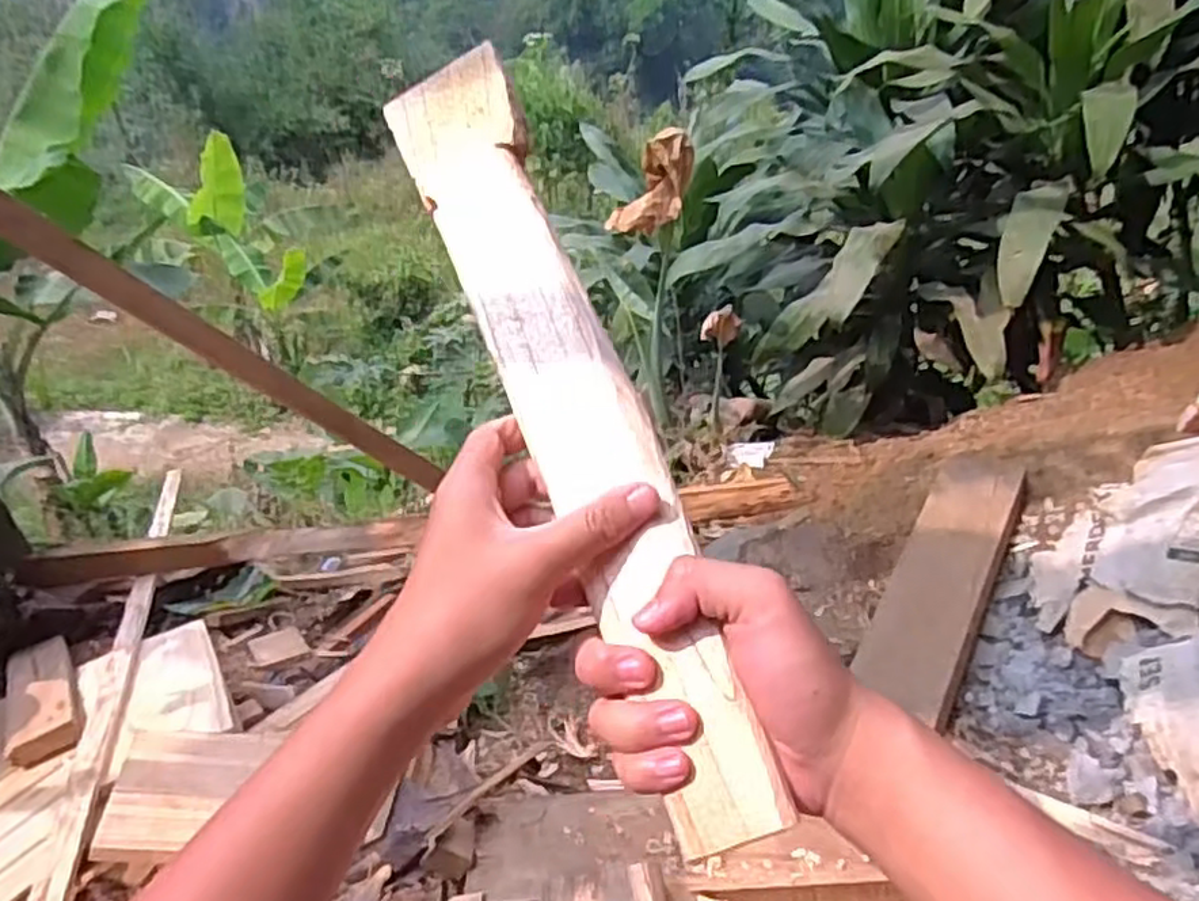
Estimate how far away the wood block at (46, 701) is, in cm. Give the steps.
Opposite edges: (42, 642), (42, 762)
Actual size ~ 17.3 cm
Apparent size = 762 - 642 = 120 px
Focal length ~ 850 px
Distance = focal length * actual size / apparent size = 850 * 17.3 / 120 = 122.5 cm
